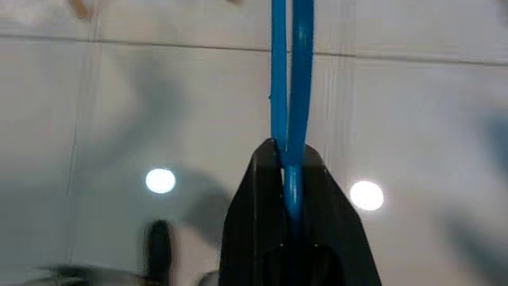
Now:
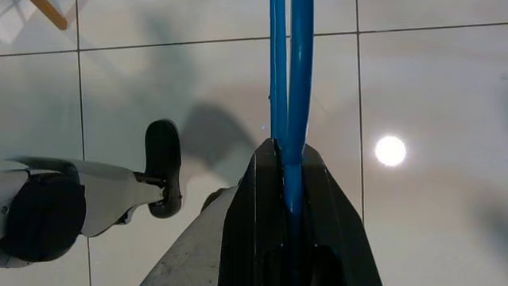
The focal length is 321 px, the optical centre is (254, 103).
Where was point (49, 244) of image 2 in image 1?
moved
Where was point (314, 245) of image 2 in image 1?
on the gripper
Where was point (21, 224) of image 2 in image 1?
moved
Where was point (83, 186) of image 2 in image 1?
moved
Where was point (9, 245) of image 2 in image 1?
moved
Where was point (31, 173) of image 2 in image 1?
moved
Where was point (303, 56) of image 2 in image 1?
on the gripper
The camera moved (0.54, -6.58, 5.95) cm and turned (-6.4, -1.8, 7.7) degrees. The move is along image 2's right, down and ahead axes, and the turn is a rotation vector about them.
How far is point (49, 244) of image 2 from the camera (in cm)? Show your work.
Same point in image 1: it moved, so can't triangulate
Estimated depth ≈ 30.8 cm
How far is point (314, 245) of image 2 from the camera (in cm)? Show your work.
Same point in image 1: it moves with the camera, so can't triangulate
Estimated depth ≈ 6.5 cm
